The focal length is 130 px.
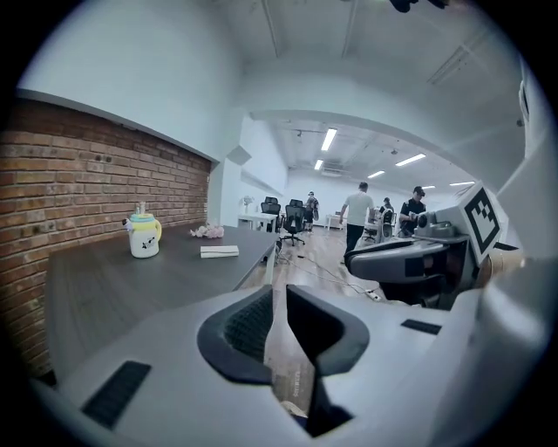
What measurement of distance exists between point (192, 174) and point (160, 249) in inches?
37.99

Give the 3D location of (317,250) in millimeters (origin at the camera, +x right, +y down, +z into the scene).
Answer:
(935, 686, 3127)

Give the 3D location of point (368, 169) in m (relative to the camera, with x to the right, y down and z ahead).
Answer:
(3.859, -2.286, 4.886)

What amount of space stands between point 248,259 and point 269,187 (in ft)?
10.954

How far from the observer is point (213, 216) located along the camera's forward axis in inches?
57.15

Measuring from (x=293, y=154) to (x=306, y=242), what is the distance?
3559 millimetres

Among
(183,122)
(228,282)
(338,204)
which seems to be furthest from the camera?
(338,204)

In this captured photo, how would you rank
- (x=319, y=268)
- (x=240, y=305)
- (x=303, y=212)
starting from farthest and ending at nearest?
(x=303, y=212) > (x=319, y=268) > (x=240, y=305)

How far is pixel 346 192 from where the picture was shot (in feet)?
16.872

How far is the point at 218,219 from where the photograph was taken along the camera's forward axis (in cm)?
144.8

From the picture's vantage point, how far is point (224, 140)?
132.2 cm

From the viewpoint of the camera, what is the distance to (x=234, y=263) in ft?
1.616

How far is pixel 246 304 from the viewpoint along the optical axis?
7.5 centimetres

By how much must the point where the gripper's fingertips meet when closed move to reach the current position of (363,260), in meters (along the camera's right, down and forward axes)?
(0.076, -0.015, 0.008)

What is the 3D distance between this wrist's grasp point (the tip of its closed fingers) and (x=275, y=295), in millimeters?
1479

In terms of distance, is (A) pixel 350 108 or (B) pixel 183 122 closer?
(B) pixel 183 122

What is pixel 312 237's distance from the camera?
169.29 inches

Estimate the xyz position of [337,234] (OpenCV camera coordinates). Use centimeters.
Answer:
(234.8, 49.2, 505.2)

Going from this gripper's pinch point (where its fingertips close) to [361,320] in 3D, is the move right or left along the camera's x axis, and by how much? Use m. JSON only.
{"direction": "right", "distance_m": 0.025}

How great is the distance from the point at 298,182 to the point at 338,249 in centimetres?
332.4

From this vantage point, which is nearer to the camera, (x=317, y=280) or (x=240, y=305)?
(x=240, y=305)

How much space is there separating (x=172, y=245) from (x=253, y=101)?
180.8 centimetres

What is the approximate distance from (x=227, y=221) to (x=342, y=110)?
1.948 meters

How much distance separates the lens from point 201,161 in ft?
4.045

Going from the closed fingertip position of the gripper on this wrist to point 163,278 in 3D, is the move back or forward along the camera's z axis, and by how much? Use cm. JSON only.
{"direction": "forward", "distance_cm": 18.9}

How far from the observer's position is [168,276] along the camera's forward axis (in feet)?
1.042

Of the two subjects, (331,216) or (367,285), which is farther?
(331,216)
